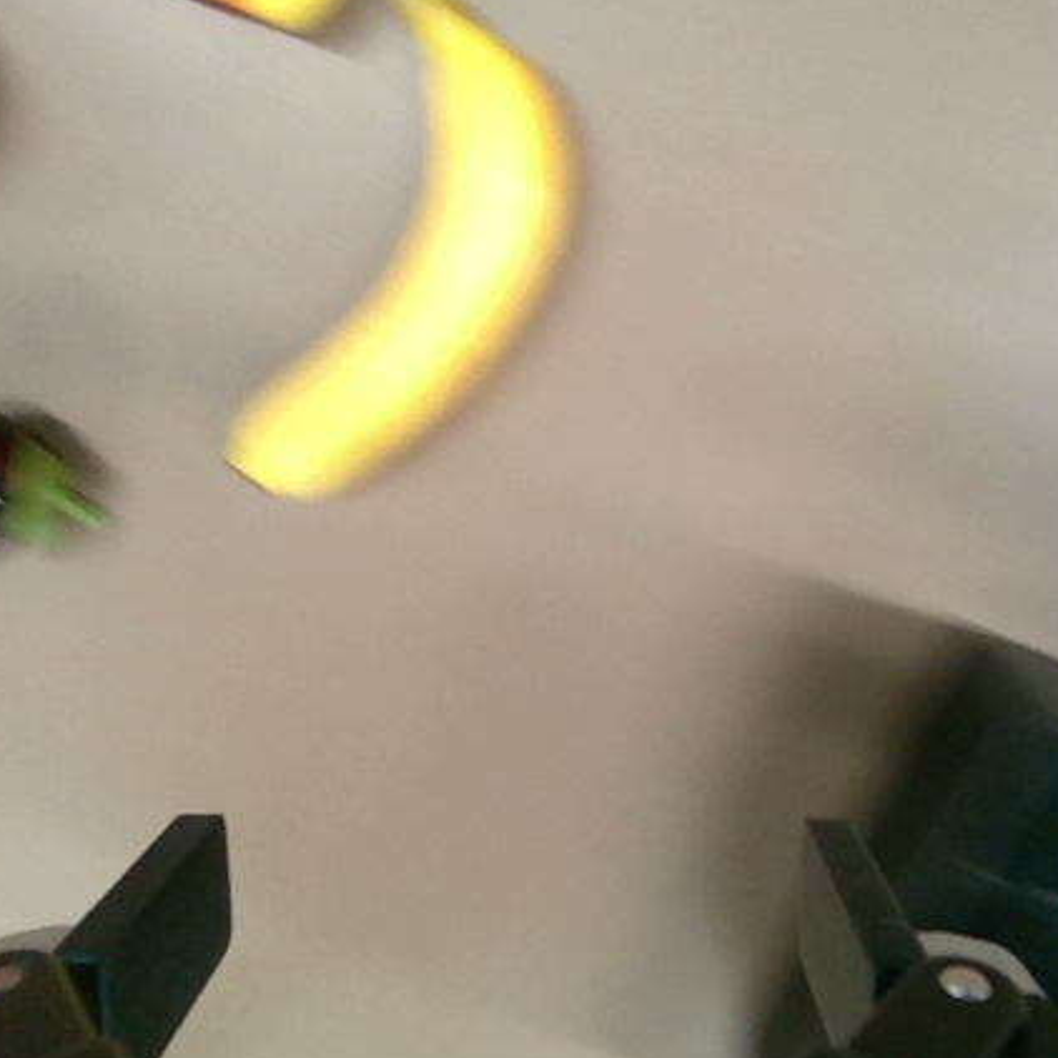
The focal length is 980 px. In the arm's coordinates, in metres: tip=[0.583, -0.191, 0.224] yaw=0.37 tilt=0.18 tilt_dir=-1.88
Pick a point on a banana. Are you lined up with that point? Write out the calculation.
Banana: at (427, 267)
Going straight down, the gripper lands at: (614, 524)
Error right in the picture: about -0.060 m
Error up in the picture: about 0.102 m
Picture right, in the arm's axes = (cos(yaw), sin(yaw)) = (cos(0.37), sin(0.37)) = (0.932, 0.362)
Picture up, in the arm's axes = (-sin(yaw), cos(yaw)) = (-0.362, 0.932)
Move = error right * picture right + error up * picture up = -0.060 * (0.932, 0.362) + 0.102 * (-0.362, 0.932) = (-0.093, 0.073) m
Target = tip + move = (0.583, -0.191) + (-0.093, 0.073) = (0.490, -0.118) m
Distance to move = sqrt((-0.093)^2 + 0.073^2) = 0.118 m
Lined up (within 0.02 m)? 0.118 >= 0.02, so no
